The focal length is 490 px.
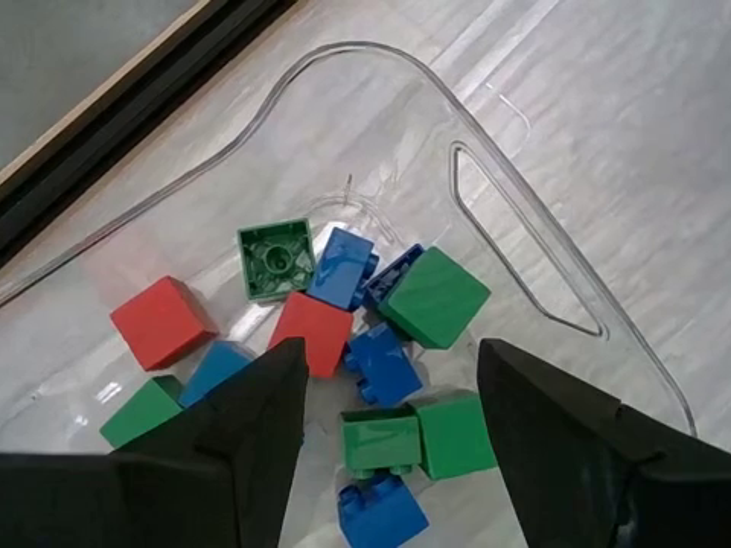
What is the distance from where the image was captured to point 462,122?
0.267 meters

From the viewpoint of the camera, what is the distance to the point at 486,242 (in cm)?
25.9

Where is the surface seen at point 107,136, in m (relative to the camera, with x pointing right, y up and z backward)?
(-0.128, 0.068, -0.236)

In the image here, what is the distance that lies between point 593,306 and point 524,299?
0.117 feet

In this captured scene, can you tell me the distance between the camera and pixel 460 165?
26.4 centimetres

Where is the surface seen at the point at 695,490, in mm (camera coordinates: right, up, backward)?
(32, -21, -49)

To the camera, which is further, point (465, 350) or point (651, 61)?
point (651, 61)

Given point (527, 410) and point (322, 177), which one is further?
point (322, 177)

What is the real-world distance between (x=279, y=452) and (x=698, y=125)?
0.979 ft

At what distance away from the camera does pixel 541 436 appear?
7.8cm

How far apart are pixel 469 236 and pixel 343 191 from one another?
0.227 feet

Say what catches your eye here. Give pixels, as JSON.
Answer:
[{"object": "clear tray", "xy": [463, 140]}]

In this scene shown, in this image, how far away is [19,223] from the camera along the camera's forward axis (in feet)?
0.750

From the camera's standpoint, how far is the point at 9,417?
22.5cm

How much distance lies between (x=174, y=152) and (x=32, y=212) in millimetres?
74

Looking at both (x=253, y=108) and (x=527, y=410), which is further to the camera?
(x=253, y=108)

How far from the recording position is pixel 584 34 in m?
0.281

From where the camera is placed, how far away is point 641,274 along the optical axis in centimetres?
26.4
